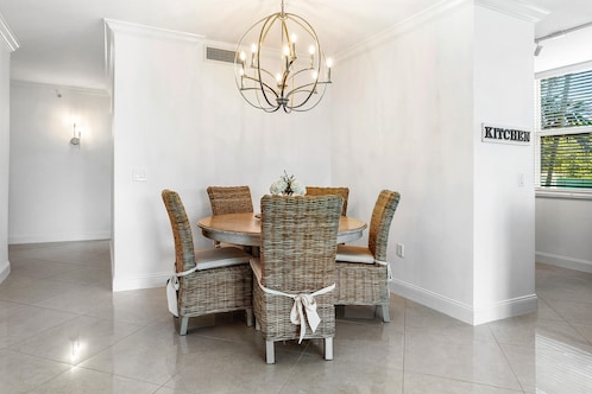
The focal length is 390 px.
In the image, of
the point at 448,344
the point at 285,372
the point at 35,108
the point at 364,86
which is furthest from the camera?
the point at 35,108

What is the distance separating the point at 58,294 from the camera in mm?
3616

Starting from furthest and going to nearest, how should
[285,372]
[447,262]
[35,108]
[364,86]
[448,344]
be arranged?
[35,108] → [364,86] → [447,262] → [448,344] → [285,372]

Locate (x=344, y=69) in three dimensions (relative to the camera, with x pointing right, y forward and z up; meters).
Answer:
(0.56, 4.56, 1.50)

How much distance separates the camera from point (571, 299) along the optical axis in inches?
143

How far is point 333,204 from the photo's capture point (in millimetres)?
2244

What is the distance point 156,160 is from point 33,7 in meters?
1.64

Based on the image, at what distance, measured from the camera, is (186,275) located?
2675 millimetres

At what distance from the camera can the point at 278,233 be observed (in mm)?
2234

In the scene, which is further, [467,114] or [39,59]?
[39,59]

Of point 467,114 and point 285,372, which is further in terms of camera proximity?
point 467,114

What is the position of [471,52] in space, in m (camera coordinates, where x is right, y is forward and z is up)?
(1.34, 3.00, 1.11)

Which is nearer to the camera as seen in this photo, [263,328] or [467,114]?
[263,328]

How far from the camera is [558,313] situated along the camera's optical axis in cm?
327

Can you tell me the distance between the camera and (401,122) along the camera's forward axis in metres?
3.71

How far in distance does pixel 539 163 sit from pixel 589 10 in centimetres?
236

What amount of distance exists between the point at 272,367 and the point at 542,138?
476cm

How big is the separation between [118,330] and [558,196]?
200 inches

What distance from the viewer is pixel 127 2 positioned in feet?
10.4

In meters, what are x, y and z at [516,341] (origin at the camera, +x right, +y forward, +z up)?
(1.49, 2.74, -0.97)

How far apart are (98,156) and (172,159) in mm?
3422

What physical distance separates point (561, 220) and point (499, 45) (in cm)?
286

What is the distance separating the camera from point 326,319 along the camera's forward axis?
7.88ft
